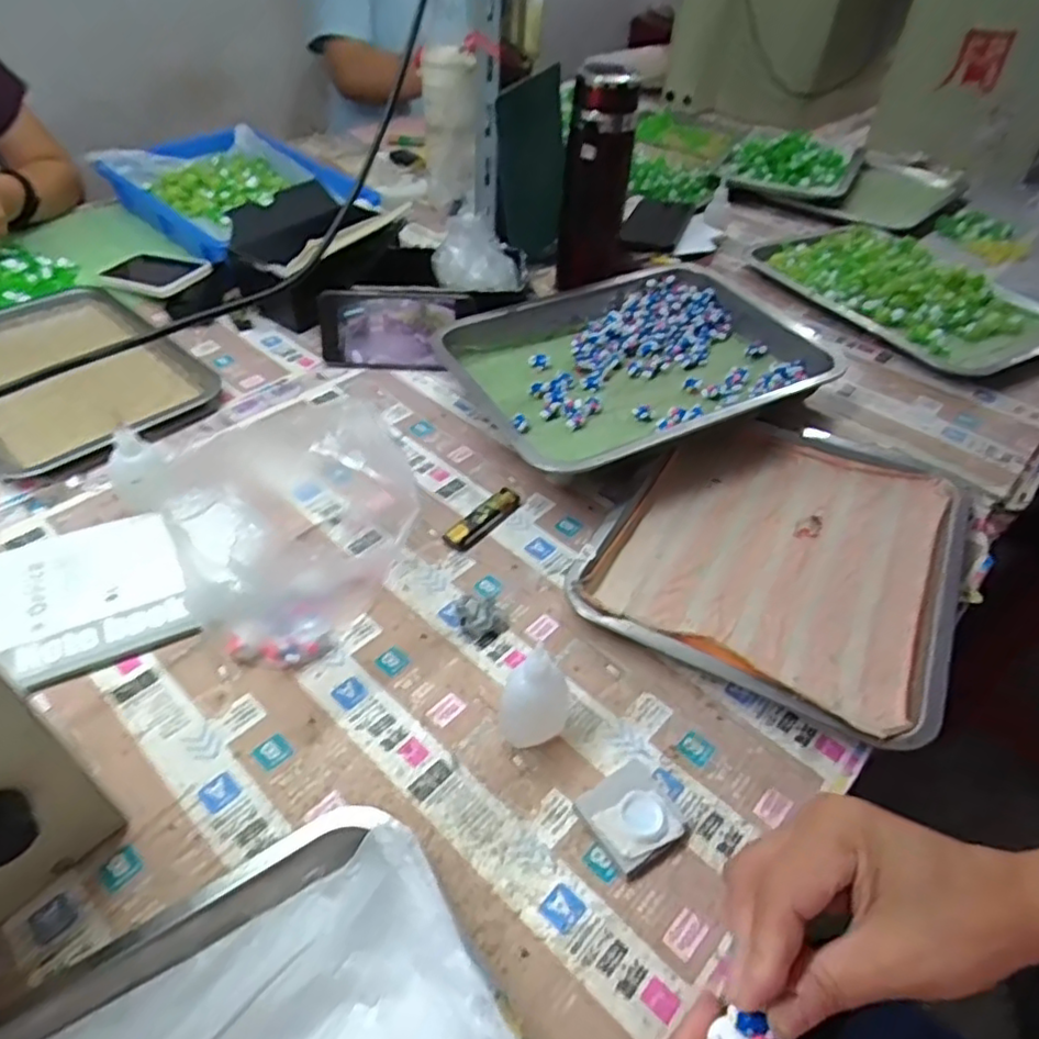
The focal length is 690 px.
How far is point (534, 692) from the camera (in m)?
0.406
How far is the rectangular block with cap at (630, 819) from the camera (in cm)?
40.5
